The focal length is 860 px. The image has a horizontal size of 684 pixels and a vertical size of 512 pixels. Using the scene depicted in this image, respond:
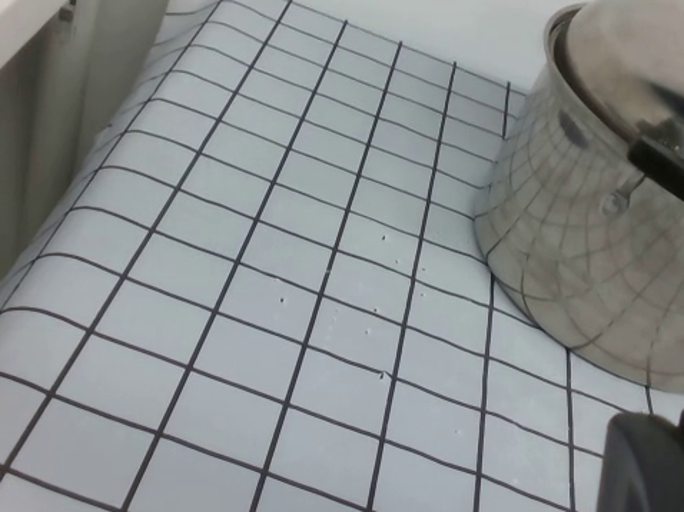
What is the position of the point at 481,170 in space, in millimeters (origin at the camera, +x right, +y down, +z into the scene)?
(104, -64, 648)

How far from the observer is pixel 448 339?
497 millimetres

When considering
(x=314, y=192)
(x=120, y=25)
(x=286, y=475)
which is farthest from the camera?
(x=120, y=25)

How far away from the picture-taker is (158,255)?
0.47m

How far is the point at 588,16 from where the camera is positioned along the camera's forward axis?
0.51 metres

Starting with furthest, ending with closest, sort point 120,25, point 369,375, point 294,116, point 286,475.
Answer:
point 120,25 → point 294,116 → point 369,375 → point 286,475

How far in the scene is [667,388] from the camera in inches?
20.43

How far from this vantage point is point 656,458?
0.10 m

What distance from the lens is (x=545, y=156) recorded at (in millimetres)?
501

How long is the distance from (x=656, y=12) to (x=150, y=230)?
1.027 ft

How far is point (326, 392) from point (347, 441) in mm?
30

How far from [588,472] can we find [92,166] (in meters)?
0.33

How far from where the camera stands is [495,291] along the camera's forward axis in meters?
0.54

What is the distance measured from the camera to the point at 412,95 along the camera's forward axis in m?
0.70

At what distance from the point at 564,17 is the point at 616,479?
486 millimetres

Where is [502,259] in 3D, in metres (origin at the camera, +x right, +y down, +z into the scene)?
(0.101, 0.002, 0.543)

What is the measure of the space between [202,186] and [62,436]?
202mm

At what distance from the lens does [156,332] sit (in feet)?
1.42

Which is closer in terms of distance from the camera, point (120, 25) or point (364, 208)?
point (364, 208)

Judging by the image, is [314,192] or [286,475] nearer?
[286,475]

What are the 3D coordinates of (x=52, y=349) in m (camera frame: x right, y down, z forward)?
(-0.135, 0.044, 0.403)

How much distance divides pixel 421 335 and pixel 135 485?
0.19m

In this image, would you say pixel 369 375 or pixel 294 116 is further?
pixel 294 116
